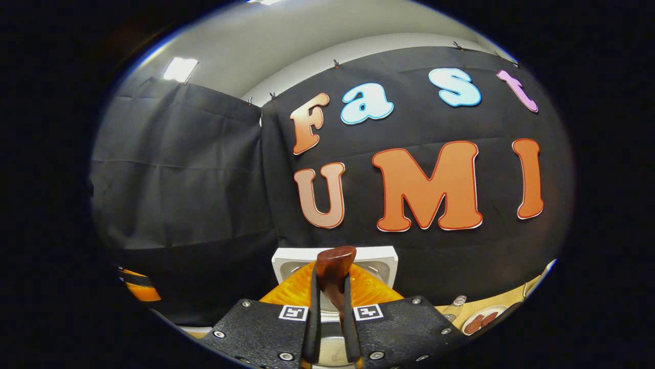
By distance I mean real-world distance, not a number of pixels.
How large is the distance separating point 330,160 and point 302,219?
38.7cm

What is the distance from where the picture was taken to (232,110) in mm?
854

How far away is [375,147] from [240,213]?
0.732m

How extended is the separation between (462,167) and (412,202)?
0.714 feet

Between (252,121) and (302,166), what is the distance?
607 millimetres

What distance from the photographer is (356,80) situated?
2.006ft

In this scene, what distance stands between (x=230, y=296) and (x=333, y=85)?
1.360 metres

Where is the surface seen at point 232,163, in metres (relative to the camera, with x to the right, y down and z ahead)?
(-0.527, -0.155, 0.793)

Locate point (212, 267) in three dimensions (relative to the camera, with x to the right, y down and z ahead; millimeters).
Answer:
(-539, 423, 544)

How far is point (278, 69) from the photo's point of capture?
1.048 m

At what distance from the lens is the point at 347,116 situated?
638 millimetres

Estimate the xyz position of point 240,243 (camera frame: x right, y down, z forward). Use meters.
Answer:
(-0.443, 0.316, 0.710)

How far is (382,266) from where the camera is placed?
246 millimetres

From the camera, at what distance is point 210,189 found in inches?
25.57

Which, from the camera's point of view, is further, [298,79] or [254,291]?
[298,79]

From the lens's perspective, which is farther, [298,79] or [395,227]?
[298,79]

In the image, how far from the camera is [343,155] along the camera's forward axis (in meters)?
0.645

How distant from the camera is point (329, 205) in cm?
69.9

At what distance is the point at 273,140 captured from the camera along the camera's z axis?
963mm

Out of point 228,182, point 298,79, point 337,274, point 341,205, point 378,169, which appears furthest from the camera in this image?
point 298,79

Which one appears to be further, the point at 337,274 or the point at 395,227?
the point at 395,227

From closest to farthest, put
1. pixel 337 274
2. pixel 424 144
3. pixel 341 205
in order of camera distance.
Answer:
pixel 337 274 < pixel 424 144 < pixel 341 205

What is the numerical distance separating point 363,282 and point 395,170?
18.98 inches
